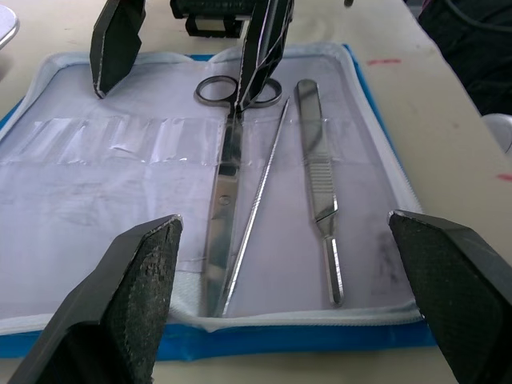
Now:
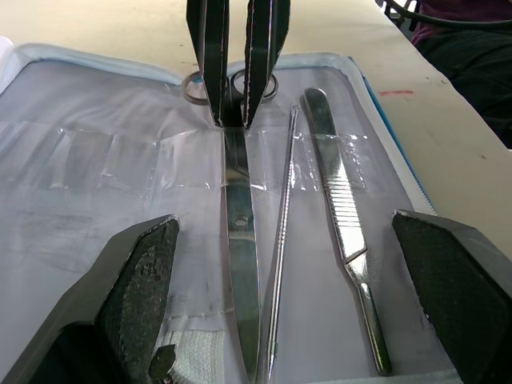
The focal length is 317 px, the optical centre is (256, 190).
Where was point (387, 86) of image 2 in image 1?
[376, 54]
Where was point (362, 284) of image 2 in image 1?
[328, 238]
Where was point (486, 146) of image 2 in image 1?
[462, 115]
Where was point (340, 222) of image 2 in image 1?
[315, 189]
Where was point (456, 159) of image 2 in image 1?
[430, 129]
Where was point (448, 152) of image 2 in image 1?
[423, 122]
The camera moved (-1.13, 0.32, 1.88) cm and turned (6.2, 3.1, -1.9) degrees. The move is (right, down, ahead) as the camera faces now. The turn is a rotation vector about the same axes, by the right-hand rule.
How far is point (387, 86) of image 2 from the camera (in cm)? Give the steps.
Same point in image 1: (376, 54)
Lens distortion: small
With the camera's turn undone = (376, 54) rotated by (-6.2, -3.1, 1.9) degrees = (356, 99)
Parallax in x = 356 - 387 = -31 px
Pixels from centre = 356 - 256 = 100 px
Depth = (focal length * move right - pixels from centre * move ahead) / parallax = (317 * (-1.13) - 100 * 1.88) / (-31) = (-358.21 - 188) / (-31) = -546.21 / (-31) = 17.6 cm
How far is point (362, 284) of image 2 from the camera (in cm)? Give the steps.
Same point in image 1: (328, 238)
Lens distortion: small
With the camera's turn undone = (328, 238) rotated by (-6.2, -3.1, 1.9) degrees = (309, 275)
Parallax in x = 309 - 362 = -53 px
Pixels from centre = 309 - 256 = 53 px
Depth = (focal length * move right - pixels from centre * move ahead) / parallax = (317 * (-1.13) - 53 * 1.88) / (-53) = (-358.21 - 99.64) / (-53) = -457.85 / (-53) = 8.6 cm
